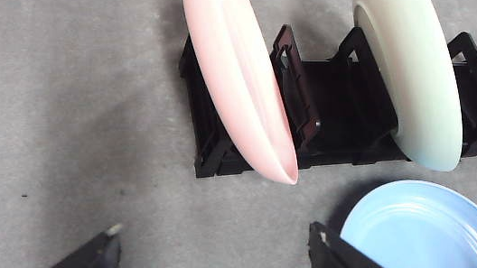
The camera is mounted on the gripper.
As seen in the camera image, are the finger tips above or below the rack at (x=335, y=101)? below
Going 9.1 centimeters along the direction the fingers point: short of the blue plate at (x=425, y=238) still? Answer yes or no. yes
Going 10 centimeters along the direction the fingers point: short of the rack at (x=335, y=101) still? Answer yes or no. yes
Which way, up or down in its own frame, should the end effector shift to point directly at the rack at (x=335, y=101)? down
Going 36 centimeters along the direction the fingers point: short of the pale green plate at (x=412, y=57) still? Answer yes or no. no
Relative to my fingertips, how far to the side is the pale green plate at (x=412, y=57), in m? right 0.128
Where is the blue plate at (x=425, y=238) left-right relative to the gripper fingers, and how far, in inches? right 7.6
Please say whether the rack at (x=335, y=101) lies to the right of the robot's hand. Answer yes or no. yes
